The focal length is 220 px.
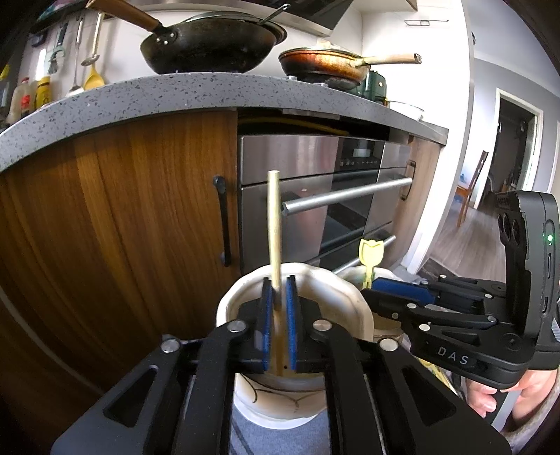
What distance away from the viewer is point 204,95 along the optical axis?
189 millimetres

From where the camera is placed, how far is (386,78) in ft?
2.85

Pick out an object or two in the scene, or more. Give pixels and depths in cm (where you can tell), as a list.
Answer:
- black wok [210,45]
- rusty pan [325,65]: 48.4 cm
- speckled grey countertop [175,94]: 17.0 cm

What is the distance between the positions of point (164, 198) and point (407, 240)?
110.3cm

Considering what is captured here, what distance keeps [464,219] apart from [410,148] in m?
2.15

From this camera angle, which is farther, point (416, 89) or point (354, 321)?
point (416, 89)

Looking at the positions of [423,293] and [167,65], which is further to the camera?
[167,65]

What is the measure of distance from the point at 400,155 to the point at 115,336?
842 millimetres

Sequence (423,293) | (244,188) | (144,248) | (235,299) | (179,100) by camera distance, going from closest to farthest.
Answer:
(235,299) < (423,293) < (179,100) < (144,248) < (244,188)

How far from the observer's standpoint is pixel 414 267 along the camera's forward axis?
3.564ft

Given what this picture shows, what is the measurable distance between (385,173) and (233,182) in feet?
1.46

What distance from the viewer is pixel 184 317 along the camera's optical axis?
0.36 meters

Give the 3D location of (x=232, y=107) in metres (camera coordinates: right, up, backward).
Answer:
(-0.059, 0.152, -0.230)

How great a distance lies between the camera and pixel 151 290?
0.957 feet

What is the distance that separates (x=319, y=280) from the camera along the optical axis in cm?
13.2

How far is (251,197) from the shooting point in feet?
1.08

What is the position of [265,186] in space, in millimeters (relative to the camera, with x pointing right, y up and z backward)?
(-24, 70, -334)

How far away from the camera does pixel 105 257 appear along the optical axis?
22.3 cm
